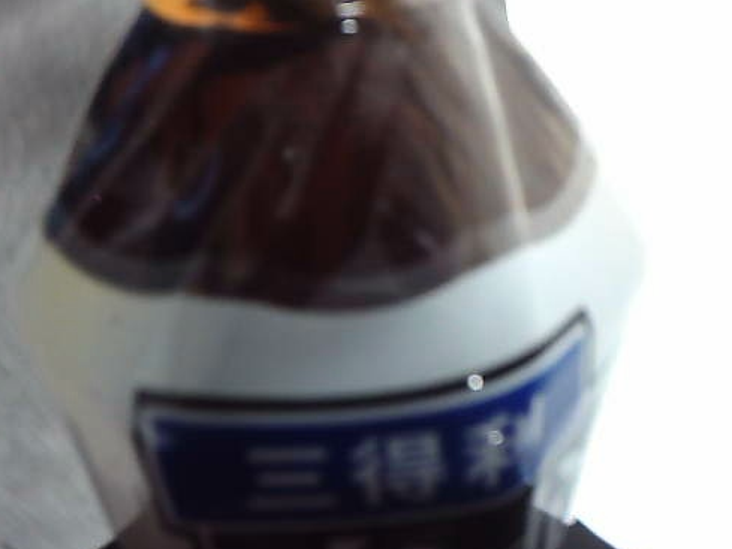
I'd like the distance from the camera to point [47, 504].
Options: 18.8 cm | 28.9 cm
28.9 cm
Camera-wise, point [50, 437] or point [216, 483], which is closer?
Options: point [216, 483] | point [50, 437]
point [216, 483]
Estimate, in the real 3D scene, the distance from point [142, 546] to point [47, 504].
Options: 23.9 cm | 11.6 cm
23.9 cm
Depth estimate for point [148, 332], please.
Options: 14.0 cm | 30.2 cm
30.2 cm
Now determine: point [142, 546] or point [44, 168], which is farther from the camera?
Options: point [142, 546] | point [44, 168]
point [44, 168]
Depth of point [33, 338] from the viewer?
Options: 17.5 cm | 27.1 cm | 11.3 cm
27.1 cm
